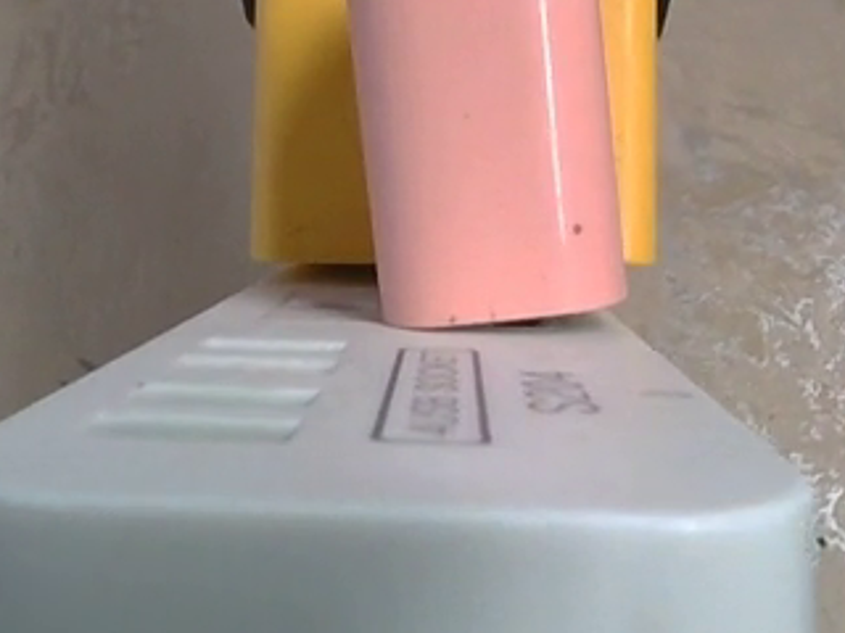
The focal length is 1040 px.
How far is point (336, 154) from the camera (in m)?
0.148
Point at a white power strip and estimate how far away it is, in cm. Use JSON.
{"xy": [310, 563], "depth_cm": 5.7}
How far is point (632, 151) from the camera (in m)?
0.147
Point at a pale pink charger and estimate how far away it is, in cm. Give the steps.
Position in the image: (476, 11)
Edges: (362, 129), (609, 103)
Size in the image = sqrt((609 - 362)**2 + (129 - 103)**2) = 248 px
Physical size ~ 2.6 cm
Distance from the camera = focal length * physical size / size in the image = 1040 * 2.6 / 248 = 10.9 cm
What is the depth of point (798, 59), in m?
0.404
